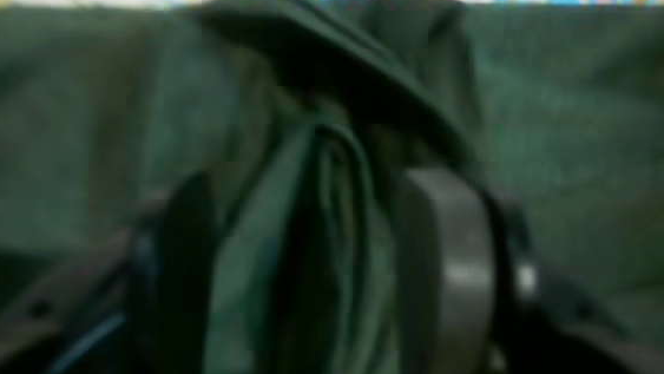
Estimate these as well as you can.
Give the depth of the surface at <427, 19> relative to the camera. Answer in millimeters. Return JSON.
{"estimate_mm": 202}
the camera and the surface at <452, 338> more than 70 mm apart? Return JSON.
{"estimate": true}
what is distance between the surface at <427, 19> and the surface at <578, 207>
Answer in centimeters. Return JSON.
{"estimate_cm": 8.5}
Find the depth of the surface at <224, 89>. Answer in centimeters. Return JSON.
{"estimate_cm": 17.6}
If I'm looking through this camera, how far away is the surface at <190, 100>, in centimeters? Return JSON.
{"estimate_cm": 17.2}
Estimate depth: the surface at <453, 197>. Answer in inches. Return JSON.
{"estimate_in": 3.8}
